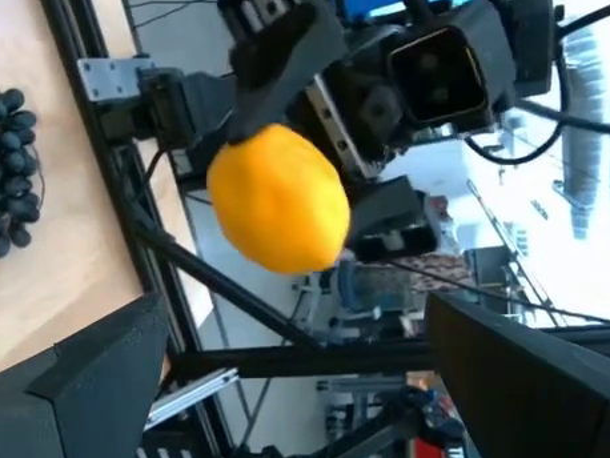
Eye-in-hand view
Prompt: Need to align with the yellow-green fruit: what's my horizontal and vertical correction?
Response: 0.002 metres to the left; 0.020 metres up

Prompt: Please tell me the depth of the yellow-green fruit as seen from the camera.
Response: 0.164 metres

